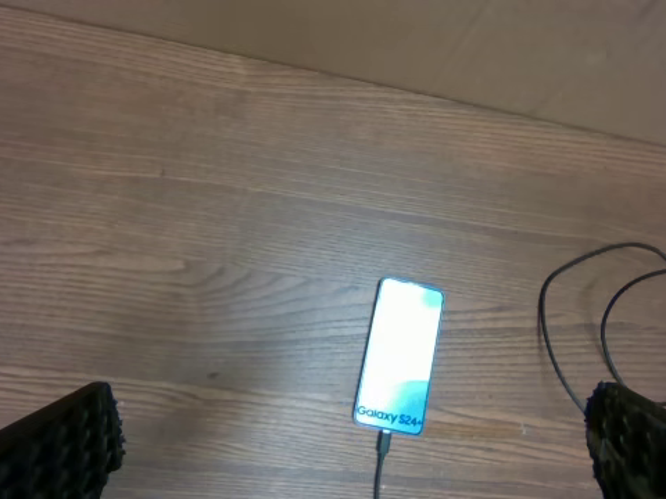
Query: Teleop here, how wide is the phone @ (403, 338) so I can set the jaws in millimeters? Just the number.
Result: 74
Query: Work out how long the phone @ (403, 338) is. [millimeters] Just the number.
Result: 157
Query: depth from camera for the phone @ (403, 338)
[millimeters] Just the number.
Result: 491
